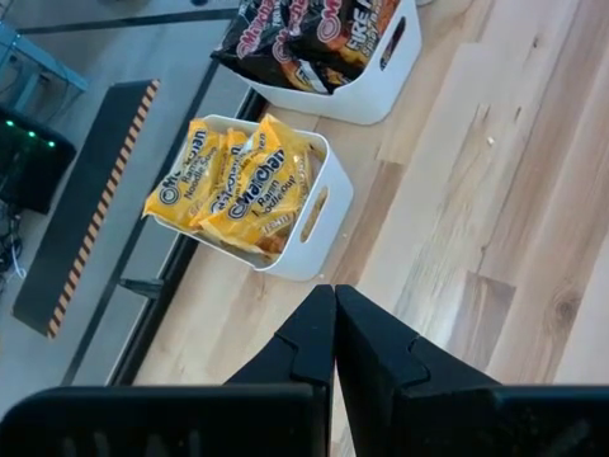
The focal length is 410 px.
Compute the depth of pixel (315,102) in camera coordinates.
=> 45.0 cm
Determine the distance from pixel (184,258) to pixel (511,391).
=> 51.1 cm
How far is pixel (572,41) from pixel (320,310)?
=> 42.4 cm
